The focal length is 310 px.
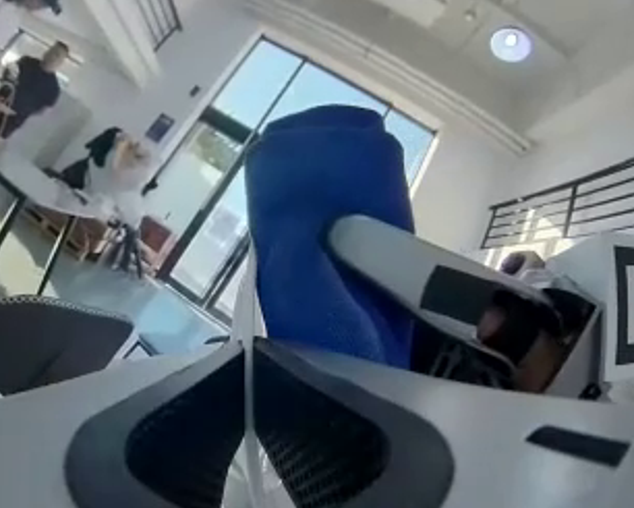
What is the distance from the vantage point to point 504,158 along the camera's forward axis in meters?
5.17

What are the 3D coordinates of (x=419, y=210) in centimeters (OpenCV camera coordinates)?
(156.5, -62.2, 480.4)

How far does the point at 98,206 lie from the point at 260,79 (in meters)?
3.33

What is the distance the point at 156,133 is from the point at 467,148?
5016 mm

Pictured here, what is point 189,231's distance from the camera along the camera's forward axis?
420.1 cm

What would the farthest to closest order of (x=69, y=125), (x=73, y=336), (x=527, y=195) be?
(x=527, y=195)
(x=69, y=125)
(x=73, y=336)

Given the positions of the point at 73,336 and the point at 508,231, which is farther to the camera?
the point at 508,231

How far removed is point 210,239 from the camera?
4288 mm

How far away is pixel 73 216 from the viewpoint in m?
1.41

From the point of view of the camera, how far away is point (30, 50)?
3.56 m

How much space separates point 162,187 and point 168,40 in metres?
2.59

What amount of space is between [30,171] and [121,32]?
116.51 inches

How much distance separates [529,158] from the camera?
184.64 inches

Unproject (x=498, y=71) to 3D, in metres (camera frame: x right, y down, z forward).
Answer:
(3.284, -2.917, 4.677)

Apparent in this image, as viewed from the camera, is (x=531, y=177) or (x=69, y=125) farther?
(x=531, y=177)

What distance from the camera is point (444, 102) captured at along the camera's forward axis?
4.75 metres

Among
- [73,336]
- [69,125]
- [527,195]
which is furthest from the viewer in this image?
[527,195]

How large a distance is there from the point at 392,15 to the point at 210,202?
4.39 metres

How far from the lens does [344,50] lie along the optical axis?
14.953 ft

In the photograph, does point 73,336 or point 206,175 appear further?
point 206,175

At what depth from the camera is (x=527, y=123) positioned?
4.64 meters

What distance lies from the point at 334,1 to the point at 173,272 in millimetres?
5157

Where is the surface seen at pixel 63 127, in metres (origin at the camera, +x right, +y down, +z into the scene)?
(-3.652, -1.737, 3.332)
